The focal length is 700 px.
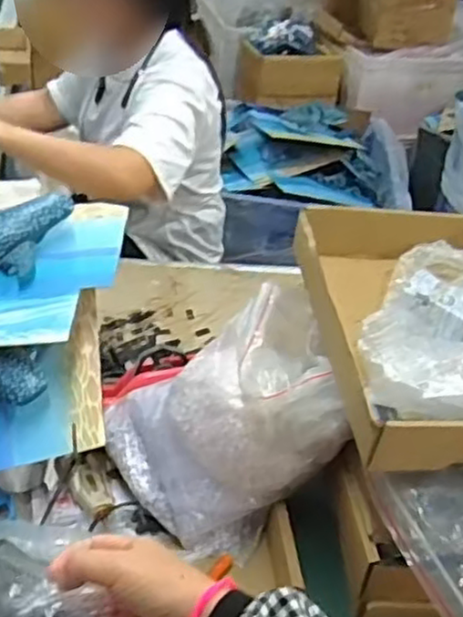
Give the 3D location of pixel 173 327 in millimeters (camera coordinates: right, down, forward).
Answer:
(-94, 34, 1143)

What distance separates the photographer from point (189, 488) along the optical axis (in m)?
0.708

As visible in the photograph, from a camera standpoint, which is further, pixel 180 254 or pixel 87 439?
pixel 180 254

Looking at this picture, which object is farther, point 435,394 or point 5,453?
point 5,453

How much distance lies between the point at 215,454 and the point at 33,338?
0.755 ft

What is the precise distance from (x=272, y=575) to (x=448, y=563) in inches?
8.51

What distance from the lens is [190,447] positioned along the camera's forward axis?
2.283ft

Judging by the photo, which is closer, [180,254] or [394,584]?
[394,584]

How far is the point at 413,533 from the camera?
1.882 feet

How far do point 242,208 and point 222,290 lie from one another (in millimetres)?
938

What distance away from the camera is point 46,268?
82.4 cm

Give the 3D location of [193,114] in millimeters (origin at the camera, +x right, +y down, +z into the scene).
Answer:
(-67, -337, 1320)

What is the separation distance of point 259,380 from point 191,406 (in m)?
0.077

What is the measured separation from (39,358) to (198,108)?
665 millimetres

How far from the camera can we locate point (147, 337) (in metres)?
1.114

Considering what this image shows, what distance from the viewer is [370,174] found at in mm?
2590

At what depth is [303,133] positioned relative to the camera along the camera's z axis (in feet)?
7.658

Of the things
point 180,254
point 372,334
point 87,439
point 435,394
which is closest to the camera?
point 435,394

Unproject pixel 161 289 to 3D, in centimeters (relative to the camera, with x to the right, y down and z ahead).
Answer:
(-12.0, -2.9, 122.6)

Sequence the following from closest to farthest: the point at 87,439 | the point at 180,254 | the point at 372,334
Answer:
the point at 372,334
the point at 87,439
the point at 180,254

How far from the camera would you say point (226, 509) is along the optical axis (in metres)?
0.710

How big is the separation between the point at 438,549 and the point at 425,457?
23.4 cm

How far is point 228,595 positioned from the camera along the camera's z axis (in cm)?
39.4
